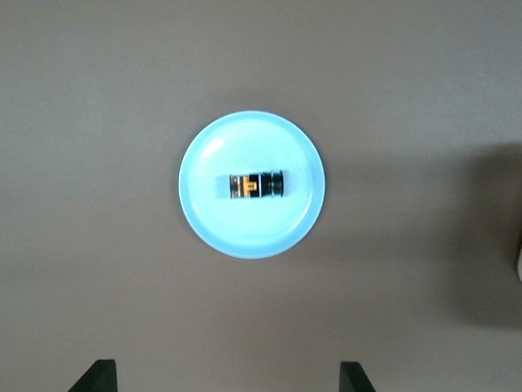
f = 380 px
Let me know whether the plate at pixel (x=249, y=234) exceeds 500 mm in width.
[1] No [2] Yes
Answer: 1
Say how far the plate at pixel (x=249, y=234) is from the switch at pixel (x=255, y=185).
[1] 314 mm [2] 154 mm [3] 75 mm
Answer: 3
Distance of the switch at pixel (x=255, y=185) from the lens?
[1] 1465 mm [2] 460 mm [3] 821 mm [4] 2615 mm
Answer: 2
